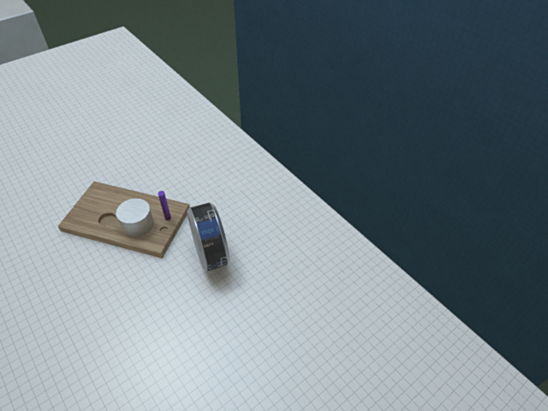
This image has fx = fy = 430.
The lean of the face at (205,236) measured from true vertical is 53°.
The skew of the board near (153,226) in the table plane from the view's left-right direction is 17°.
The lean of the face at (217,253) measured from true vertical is 19°.
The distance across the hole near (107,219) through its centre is 1 inch.
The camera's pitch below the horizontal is 49°.
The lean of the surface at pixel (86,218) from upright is 90°.
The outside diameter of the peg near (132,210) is 2 inches.
